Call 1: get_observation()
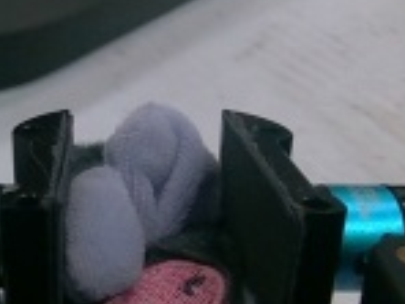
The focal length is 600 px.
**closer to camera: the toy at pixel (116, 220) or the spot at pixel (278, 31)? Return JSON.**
{"value": "toy at pixel (116, 220)"}

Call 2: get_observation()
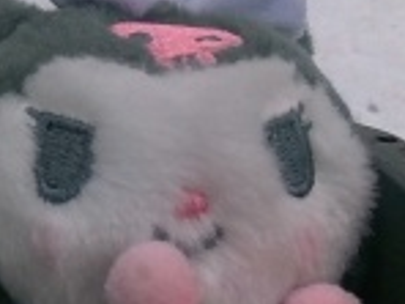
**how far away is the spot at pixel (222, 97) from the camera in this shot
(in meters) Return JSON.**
{"value_m": 0.079}

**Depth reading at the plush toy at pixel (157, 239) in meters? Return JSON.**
{"value_m": 0.071}

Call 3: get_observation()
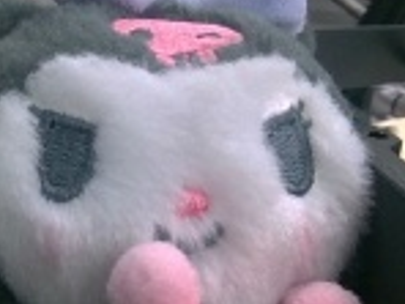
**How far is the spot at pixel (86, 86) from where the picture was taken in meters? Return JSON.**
{"value_m": 0.085}

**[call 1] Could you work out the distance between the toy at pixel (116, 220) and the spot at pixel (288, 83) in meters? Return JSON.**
{"value_m": 0.200}

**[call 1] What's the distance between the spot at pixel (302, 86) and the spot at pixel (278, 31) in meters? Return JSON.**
{"value_m": 0.043}

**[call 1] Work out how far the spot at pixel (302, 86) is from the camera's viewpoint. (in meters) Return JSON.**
{"value_m": 0.296}

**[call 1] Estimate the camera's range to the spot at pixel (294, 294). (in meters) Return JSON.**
{"value_m": 0.089}

